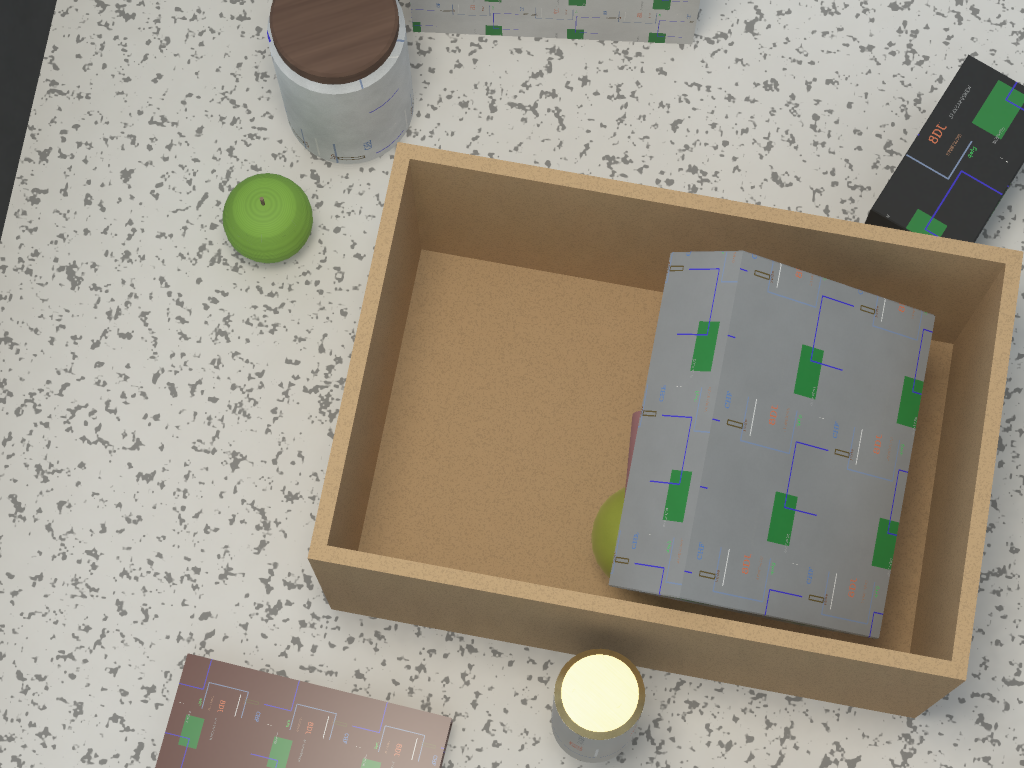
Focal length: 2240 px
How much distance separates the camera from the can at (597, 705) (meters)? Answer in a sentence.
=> It's roughly 1.30 m from the lens.
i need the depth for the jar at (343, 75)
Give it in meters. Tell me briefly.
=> Estimated at 1.39 m.
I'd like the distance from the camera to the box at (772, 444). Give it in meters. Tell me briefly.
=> Maybe 1.29 m.
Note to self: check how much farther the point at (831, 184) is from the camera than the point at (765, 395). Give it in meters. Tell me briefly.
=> Around 0.25 m deeper.
